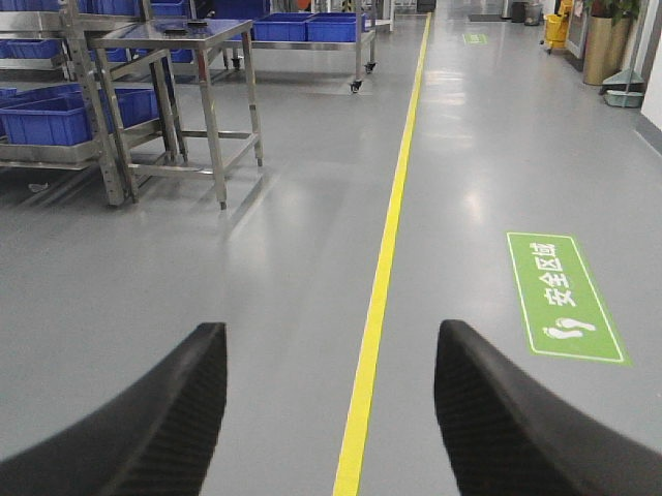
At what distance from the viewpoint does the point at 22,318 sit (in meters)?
1.799

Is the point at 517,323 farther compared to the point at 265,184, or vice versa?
the point at 265,184

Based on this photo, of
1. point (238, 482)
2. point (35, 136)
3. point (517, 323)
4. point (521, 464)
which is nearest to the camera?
point (521, 464)

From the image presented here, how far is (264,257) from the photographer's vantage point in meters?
2.112

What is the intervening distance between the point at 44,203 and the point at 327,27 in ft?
9.021

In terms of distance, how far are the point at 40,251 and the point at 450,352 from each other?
8.030ft

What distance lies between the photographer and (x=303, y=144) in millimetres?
3327

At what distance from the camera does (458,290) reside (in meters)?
1.891

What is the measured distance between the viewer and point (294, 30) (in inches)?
173.50

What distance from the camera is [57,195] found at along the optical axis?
270.0 cm

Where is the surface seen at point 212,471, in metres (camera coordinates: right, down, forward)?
(-0.286, 0.585, 1.254)

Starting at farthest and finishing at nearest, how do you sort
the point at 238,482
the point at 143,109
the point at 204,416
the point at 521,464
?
the point at 143,109, the point at 238,482, the point at 204,416, the point at 521,464

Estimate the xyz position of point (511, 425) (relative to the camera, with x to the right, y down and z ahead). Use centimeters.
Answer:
(2.8, 3.0, 7.9)

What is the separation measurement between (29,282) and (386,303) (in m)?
1.373

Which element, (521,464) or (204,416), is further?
(204,416)

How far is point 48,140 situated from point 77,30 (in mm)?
506

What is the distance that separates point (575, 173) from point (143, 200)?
2326mm

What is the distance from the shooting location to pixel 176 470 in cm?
8.3

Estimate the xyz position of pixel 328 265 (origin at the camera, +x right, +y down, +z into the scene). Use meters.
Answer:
(-0.007, 0.134, 2.056)

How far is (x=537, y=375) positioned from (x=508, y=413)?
160.0 centimetres

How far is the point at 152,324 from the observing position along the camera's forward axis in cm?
175.1

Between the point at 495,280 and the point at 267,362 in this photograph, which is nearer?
the point at 267,362

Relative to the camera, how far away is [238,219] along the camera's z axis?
95.23 inches
